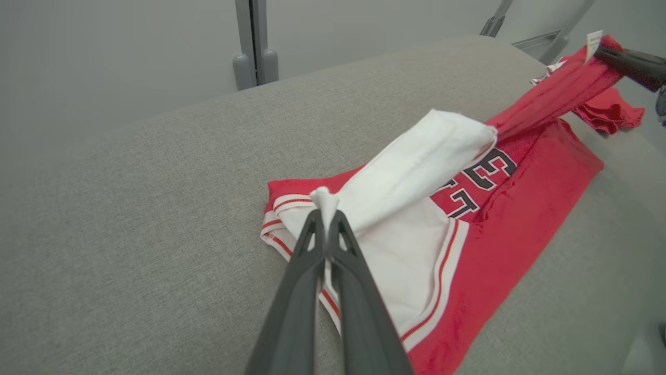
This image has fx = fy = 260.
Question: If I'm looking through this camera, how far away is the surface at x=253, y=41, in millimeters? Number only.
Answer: 590

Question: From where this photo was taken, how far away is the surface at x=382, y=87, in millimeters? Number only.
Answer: 366

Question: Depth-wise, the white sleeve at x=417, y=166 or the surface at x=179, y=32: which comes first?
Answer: white sleeve at x=417, y=166

